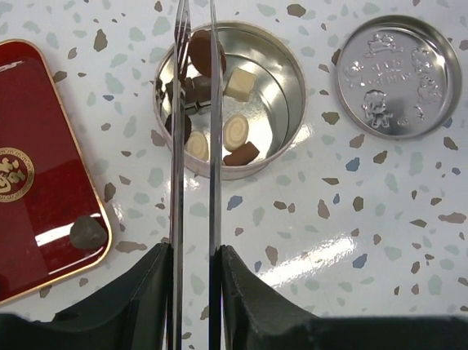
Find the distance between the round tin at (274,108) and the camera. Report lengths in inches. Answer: 13.2in
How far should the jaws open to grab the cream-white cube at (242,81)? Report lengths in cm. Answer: 2.4cm
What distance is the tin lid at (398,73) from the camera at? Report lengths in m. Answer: 0.349m
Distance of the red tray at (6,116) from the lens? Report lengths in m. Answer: 0.324m
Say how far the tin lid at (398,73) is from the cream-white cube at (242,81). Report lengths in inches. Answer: 7.1in
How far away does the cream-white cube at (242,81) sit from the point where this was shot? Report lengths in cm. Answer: 31.6cm
